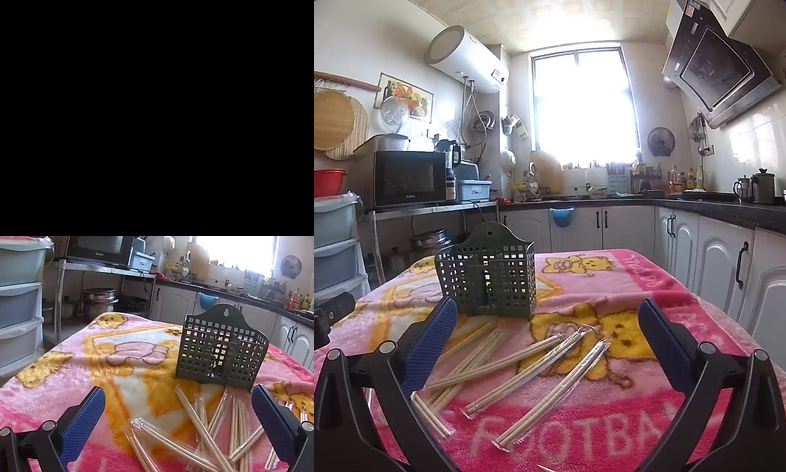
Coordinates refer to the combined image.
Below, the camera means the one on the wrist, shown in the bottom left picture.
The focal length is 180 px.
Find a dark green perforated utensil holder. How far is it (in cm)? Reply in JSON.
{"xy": [221, 349], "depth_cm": 34.6}
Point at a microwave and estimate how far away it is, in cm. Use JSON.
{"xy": [97, 236], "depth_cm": 71.9}
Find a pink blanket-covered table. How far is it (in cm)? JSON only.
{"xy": [39, 399], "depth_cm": 20.8}
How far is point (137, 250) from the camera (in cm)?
160.3
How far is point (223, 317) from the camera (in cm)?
38.9
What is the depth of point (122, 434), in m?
0.201
